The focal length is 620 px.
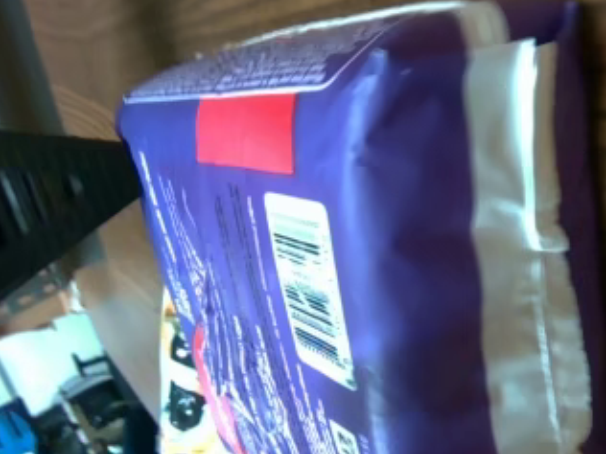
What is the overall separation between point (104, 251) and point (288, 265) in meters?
0.528

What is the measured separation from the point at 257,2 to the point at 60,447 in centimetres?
272.5

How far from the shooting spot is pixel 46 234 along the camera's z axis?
0.585ft

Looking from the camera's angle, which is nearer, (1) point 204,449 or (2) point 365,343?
(2) point 365,343

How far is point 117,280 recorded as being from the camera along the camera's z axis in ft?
1.979

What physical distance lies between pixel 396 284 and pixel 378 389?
0.062ft

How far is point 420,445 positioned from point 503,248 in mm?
36

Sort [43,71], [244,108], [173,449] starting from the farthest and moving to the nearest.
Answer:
[43,71]
[173,449]
[244,108]

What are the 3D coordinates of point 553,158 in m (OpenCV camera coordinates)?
(0.039, -0.011, 0.094)

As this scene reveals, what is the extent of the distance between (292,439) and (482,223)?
0.243 feet

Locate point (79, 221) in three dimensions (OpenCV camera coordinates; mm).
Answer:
(-60, -1, 181)

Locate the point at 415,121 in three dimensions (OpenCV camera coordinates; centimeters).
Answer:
(1.6, -1.4, 8.5)

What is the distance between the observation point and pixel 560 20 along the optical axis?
0.096 m

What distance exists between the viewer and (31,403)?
121.94 inches

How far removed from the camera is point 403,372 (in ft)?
0.316

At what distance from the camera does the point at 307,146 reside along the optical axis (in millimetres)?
94

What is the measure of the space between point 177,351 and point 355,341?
175mm

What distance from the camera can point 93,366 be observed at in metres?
3.195

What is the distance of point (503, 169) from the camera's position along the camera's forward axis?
0.092 m

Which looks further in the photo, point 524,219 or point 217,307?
point 217,307

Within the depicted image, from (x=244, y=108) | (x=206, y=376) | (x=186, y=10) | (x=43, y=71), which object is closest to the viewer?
(x=244, y=108)

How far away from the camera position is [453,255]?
93mm

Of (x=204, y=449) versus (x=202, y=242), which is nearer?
(x=202, y=242)
